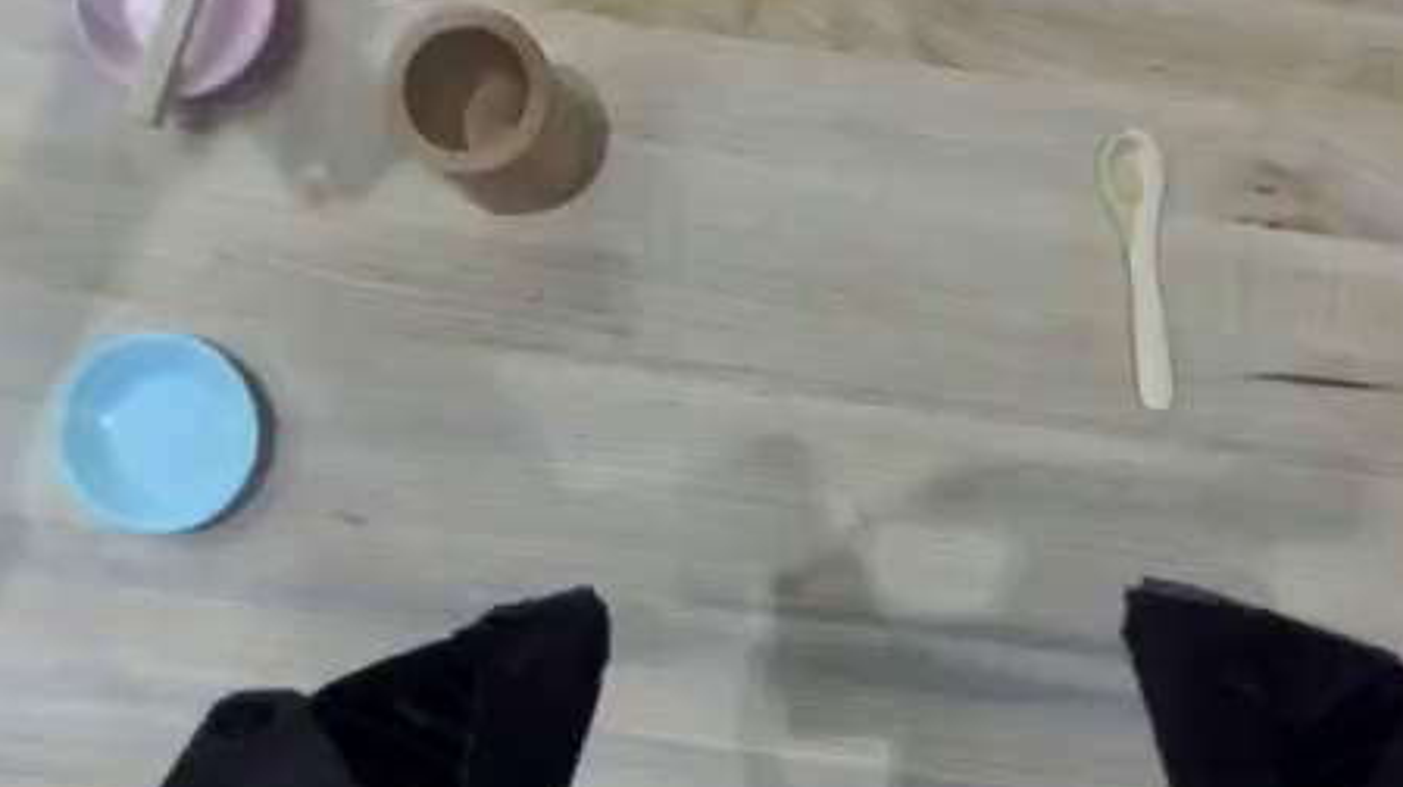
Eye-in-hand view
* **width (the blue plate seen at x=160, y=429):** 8 cm
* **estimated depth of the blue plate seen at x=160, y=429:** 45 cm
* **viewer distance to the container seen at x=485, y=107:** 43 cm
